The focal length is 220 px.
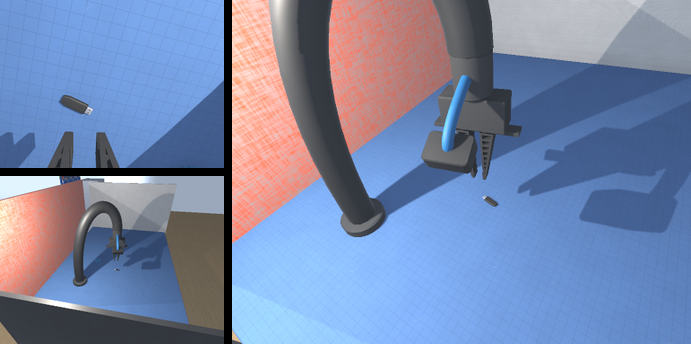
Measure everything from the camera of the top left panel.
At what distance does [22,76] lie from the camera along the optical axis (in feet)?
0.743

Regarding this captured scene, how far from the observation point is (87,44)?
22.2cm

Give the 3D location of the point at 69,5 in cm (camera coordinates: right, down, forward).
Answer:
(-4.0, -7.4, 20.6)

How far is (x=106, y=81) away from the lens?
23.9 centimetres

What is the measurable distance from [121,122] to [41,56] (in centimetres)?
11.7

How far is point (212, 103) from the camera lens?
0.862 feet

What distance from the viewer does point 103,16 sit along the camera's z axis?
8.40 inches

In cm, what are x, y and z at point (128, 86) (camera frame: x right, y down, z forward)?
(1.8, 0.3, 24.4)

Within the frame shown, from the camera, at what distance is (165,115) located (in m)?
0.262

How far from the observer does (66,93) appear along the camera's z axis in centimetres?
23.9

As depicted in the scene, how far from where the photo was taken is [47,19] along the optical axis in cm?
20.8

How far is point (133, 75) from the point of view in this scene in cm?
23.9

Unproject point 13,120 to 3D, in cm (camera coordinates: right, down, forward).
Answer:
(-11.3, 4.2, 24.5)
